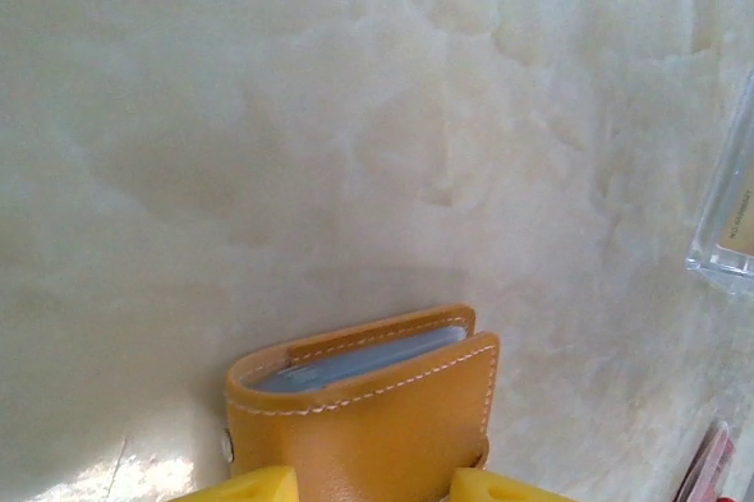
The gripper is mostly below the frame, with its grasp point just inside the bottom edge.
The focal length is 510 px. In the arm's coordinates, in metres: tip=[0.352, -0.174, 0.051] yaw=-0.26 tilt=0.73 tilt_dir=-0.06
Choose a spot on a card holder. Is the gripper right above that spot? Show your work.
Card holder: pixel (373, 441)
Where the gripper would land: (338, 464)
Error right in the image ≈ 0.010 m
Error up in the image ≈ 0.002 m
Image right, in the arm's axes = (cos(yaw), sin(yaw)) = (cos(-0.26), sin(-0.26)) = (0.966, -0.257)
Image up, in the arm's axes = (-sin(yaw), cos(yaw)) = (0.257, 0.966)
Move = error right * image right + error up * image up = 0.010 * (0.966, -0.257) + 0.002 * (0.257, 0.966) = (0.010, -0.001) m
Target = tip + move = (0.352, -0.174) + (0.010, -0.001) = (0.362, -0.175) m
Distance to move = sqrt(0.010^2 + (-0.001)^2) = 0.010 m
Lined up (within 0.02 m)? 0.010 < 0.02, so yes
